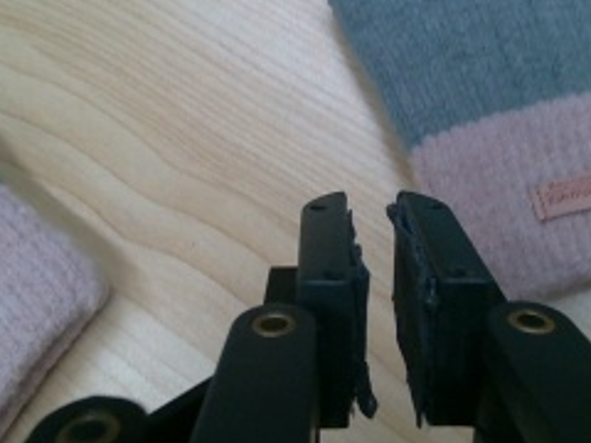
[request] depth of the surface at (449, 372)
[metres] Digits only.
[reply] 0.075
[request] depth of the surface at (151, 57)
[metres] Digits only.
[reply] 0.188
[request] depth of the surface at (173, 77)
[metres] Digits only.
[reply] 0.185
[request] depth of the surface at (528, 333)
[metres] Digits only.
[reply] 0.065
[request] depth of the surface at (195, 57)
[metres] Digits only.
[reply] 0.186
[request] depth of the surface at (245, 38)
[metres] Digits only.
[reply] 0.184
